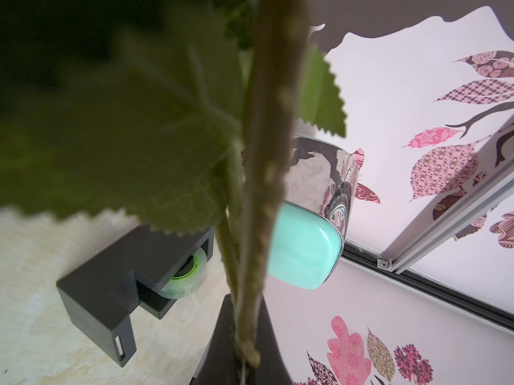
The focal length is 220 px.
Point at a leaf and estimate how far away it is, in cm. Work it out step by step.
Position in the image: (486, 91)
Endpoints: (480, 80), (483, 104)
Size in pixels = √((483 - 480)² + (104 - 80)²) = 24 px
True size ≈ 3.7 cm
Depth = focal length · true size / size in pixels = 220 · 3.7 / 24 = 33.9 cm
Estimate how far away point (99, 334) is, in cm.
13.9
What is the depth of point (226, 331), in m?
0.07
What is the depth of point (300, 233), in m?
0.30
